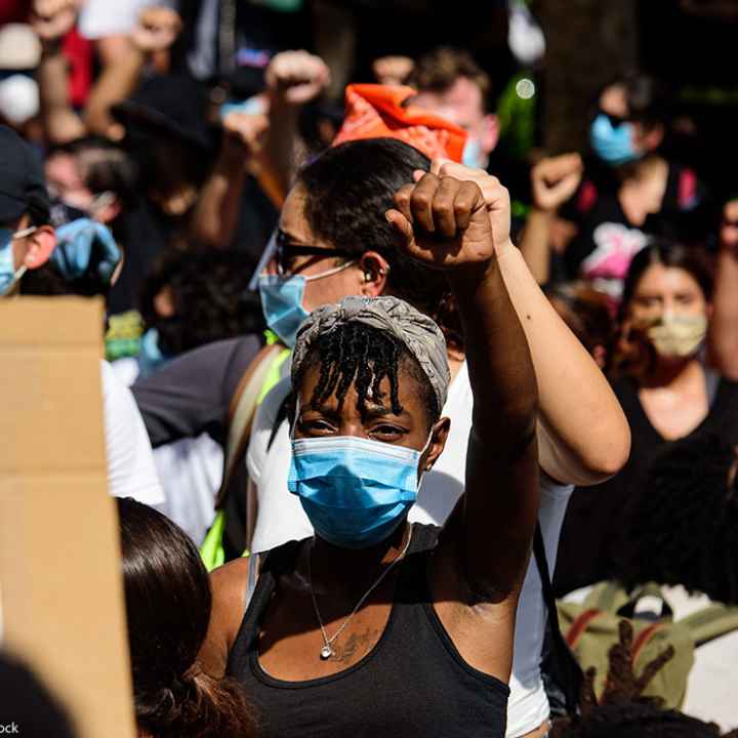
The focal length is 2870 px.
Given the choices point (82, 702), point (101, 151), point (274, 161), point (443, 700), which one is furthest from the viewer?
point (101, 151)

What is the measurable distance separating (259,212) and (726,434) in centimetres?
471

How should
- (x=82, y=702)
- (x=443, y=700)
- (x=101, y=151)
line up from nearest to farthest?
1. (x=82, y=702)
2. (x=443, y=700)
3. (x=101, y=151)

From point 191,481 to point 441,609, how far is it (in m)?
3.64

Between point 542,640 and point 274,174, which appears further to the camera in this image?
point 274,174

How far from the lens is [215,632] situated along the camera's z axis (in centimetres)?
464

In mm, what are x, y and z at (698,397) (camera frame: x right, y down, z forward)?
(1073, 92, 9336)

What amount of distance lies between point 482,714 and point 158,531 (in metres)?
0.57

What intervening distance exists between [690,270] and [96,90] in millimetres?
5284

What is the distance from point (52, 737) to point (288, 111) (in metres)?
6.96

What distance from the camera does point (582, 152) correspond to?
16828 millimetres

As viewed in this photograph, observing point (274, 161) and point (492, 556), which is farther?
point (274, 161)

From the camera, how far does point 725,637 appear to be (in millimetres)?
6793

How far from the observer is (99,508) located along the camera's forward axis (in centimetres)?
266

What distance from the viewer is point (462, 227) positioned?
3848 millimetres

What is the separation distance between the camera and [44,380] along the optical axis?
2.63 metres

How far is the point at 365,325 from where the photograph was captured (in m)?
4.57

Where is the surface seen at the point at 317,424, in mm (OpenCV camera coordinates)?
(-82, 89, 4566)

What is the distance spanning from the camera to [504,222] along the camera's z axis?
14.5 feet

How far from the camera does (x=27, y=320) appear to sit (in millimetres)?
2611

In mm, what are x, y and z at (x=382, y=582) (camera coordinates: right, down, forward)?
(22, 343, 4602)

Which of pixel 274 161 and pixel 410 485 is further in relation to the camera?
pixel 274 161

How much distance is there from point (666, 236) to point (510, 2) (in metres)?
7.41
